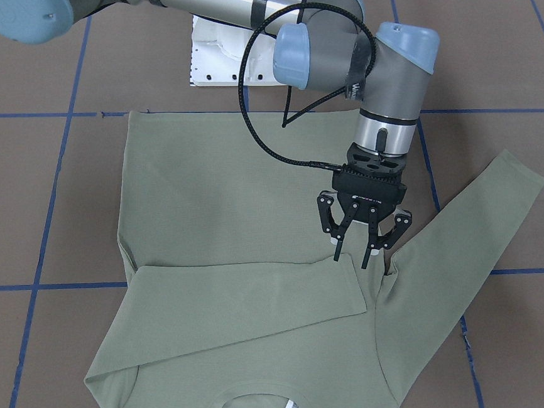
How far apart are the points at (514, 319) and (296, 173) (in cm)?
51.3
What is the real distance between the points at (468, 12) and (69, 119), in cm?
106.1
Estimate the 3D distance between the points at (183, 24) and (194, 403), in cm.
89.7
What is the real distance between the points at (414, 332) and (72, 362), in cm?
61.3
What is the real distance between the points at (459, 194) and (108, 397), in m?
0.783
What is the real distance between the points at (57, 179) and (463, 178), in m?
0.868
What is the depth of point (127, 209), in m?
0.877
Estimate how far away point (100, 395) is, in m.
0.729
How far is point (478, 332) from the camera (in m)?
0.810
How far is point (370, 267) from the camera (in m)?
0.849
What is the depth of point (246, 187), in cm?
91.6
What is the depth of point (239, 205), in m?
0.895
